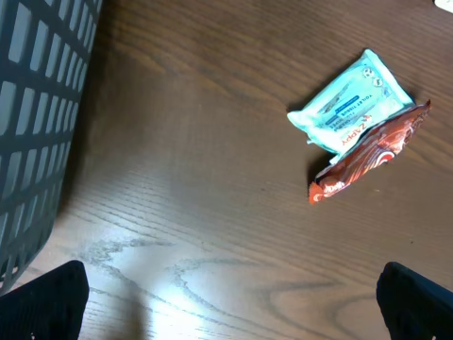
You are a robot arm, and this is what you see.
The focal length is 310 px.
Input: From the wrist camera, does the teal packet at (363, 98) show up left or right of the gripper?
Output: Right, I think.
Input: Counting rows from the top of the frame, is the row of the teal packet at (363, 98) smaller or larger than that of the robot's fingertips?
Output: The row number is smaller for the teal packet at (363, 98).
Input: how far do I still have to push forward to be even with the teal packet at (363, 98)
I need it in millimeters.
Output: I'd say 269mm.
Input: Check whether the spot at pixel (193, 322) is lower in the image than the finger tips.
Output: Yes.
